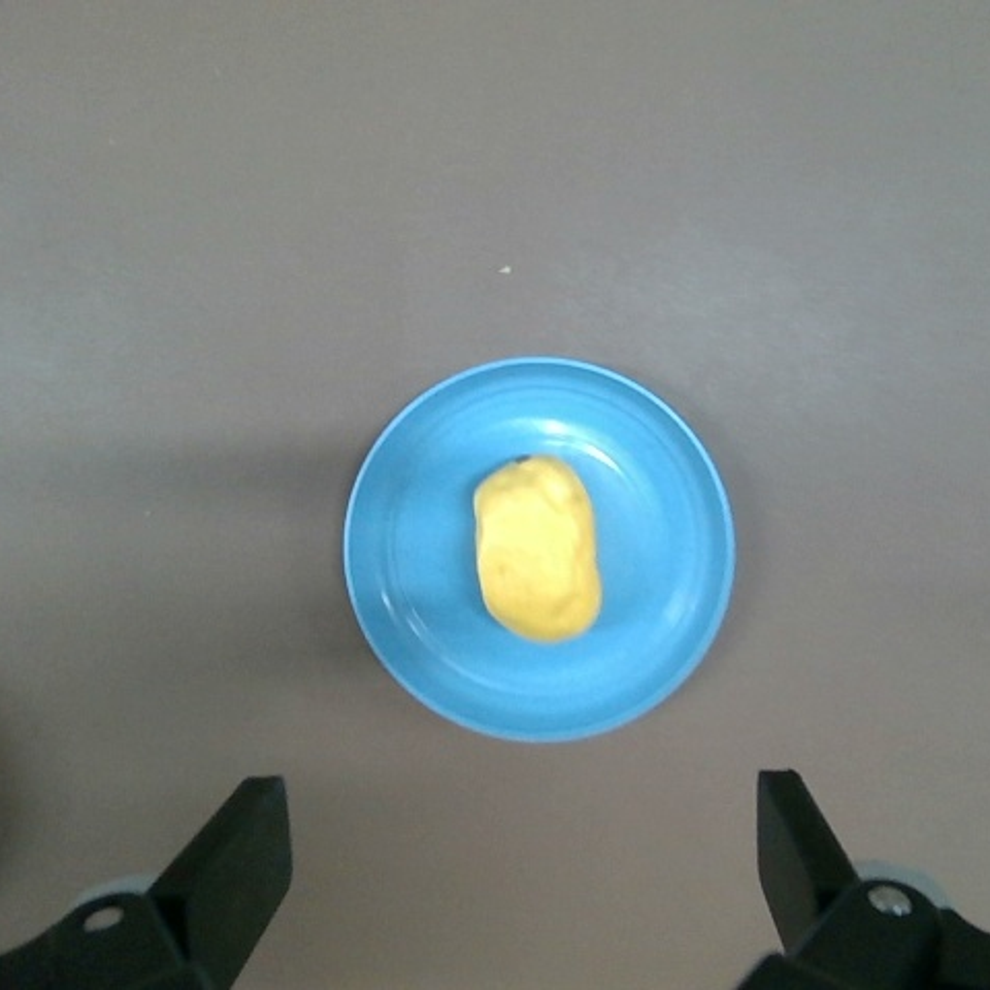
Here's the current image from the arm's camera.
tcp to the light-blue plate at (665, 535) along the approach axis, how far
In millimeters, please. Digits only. 257
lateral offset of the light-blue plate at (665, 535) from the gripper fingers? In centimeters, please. right 6.0
